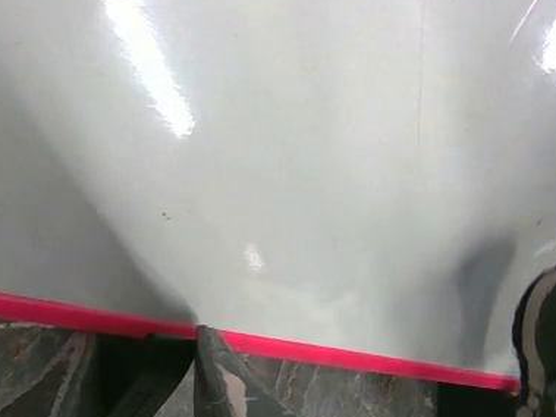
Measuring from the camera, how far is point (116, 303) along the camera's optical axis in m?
0.142

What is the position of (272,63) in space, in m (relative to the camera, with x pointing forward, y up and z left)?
(0.164, 0.036, 0.002)

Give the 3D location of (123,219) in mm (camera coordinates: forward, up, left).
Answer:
(139, -2, 35)

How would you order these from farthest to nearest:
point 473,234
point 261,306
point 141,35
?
point 473,234, point 261,306, point 141,35

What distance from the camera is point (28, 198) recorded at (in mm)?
126

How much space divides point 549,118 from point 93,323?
165 millimetres

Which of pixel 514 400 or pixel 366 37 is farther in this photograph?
pixel 514 400

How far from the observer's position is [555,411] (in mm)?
174

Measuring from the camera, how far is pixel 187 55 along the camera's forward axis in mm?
148

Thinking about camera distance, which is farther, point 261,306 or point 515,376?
point 515,376

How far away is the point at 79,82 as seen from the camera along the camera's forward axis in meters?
0.131

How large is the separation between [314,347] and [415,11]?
98mm

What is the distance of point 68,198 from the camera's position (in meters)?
0.131

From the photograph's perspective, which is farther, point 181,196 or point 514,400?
point 514,400

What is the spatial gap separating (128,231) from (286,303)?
53 millimetres

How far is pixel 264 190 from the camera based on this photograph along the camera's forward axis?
164 millimetres

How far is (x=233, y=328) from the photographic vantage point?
16.5 cm

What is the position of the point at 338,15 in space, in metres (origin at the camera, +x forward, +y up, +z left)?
(0.175, 0.050, -0.014)

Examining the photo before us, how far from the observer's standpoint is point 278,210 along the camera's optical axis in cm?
16.7

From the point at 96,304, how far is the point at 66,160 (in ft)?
0.110

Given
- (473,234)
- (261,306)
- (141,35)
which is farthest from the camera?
(473,234)

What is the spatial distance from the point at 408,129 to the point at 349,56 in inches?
1.15
